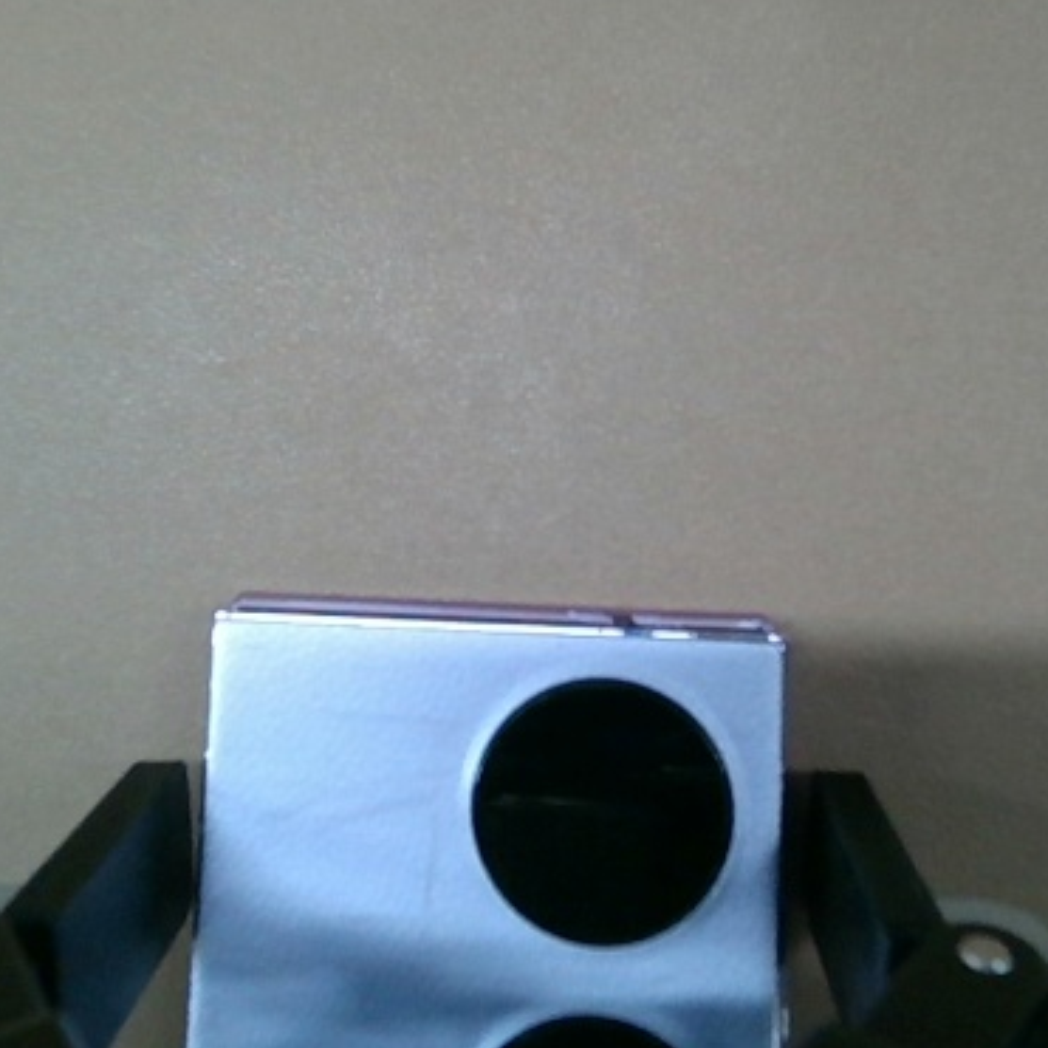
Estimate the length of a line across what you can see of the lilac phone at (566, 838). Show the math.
Real size: about 7.0 cm
Edge pixels: (203, 835), (777, 841)
Apparent size = sqrt((777 - 203)^2 + (841 - 835)^2) = 574 px
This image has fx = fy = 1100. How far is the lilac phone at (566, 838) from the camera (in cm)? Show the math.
Distance from the camera = focal length * real size / apparent size = 1100 * 7.0 / 574 = 13.4 cm
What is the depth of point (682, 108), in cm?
16.3
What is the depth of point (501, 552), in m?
0.157
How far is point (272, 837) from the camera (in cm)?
13.4
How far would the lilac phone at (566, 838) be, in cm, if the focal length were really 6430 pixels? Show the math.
Distance from the camera = focal length * real size / apparent size = 6430 * 7.0 / 574 = 78.4 cm
